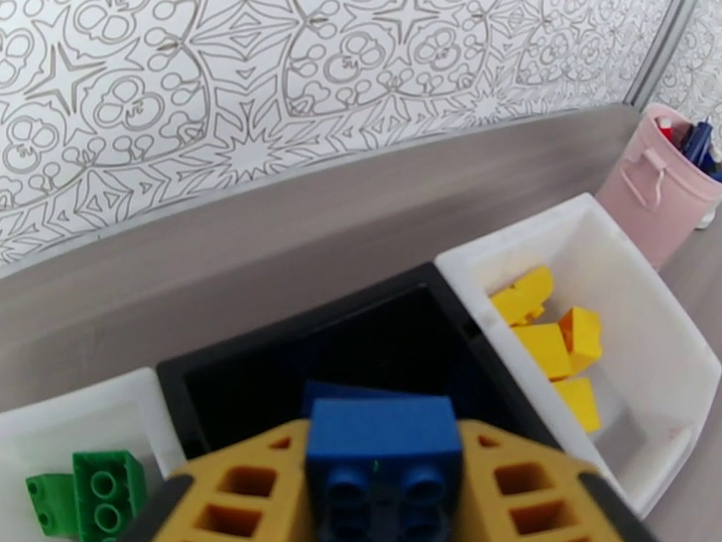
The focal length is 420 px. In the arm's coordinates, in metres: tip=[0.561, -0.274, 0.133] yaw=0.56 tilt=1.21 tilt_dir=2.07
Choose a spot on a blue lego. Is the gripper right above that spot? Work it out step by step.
Blue lego: at (382, 472)
Where the gripper would land: (387, 443)
Error right in the picture ≈ -0.004 m
Error up in the picture ≈ -0.010 m
Picture right, in the arm's axes = (cos(yaw), sin(yaw)) = (cos(0.56), sin(0.56)) = (0.847, 0.531)
Picture up, in the arm's axes = (-sin(yaw), cos(yaw)) = (-0.531, 0.847)
Move = error right × picture right + error up × picture up = -0.004 × (0.847, 0.531) + (-0.010) × (-0.531, 0.847) = (0.002, -0.011) m
Target = tip + move = (0.561, -0.274) + (0.002, -0.011) = (0.563, -0.285) m
Distance to move = √(0.002² + (-0.011)²) = 0.011 m
Lined up (within 0.02 m)? 0.011 < 0.02, so yes
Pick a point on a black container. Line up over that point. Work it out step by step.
Black container: at (292, 336)
Where the gripper would land: (387, 443)
Error right in the picture ≈ -0.027 m
Error up in the picture ≈ 0.045 m
Picture right, in the arm's axes = (cos(yaw), sin(yaw)) = (cos(0.56), sin(0.56)) = (0.847, 0.531)
Picture up, in the arm's axes = (-sin(yaw), cos(yaw)) = (-0.531, 0.847)
Move = error right × picture right + error up × picture up = -0.027 × (0.847, 0.531) + 0.045 × (-0.531, 0.847) = (-0.047, 0.024) m
Target = tip + move = (0.561, -0.274) + (-0.047, 0.024) = (0.514, -0.250) m
Distance to move = √((-0.047)² + 0.024²) = 0.053 m
Lined up to begin with (within 0.02 m)? 0.053 ≥ 0.02, so no
